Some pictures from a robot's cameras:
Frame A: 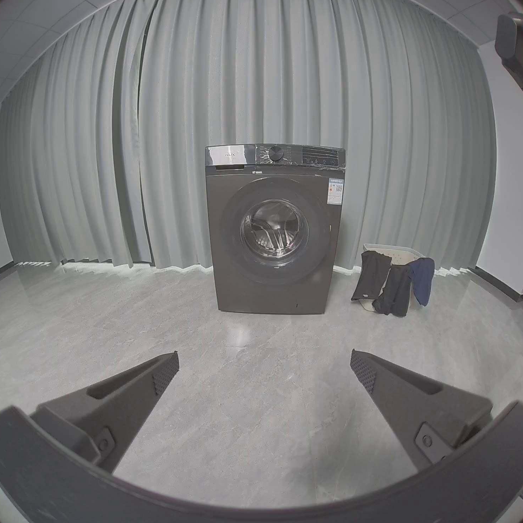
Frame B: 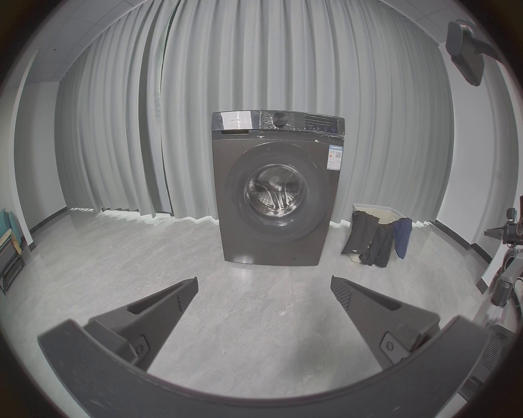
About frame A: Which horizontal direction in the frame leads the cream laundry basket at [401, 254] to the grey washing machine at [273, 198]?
left
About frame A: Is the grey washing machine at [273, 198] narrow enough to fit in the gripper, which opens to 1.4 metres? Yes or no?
yes
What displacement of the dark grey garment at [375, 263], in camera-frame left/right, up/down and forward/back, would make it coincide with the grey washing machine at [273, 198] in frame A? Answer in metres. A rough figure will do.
left: 0.54 metres, up: 0.28 metres, back: 0.12 metres
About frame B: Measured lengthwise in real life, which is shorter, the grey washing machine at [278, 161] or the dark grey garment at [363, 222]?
the dark grey garment
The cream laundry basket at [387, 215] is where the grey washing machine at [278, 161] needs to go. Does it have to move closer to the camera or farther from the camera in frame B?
farther
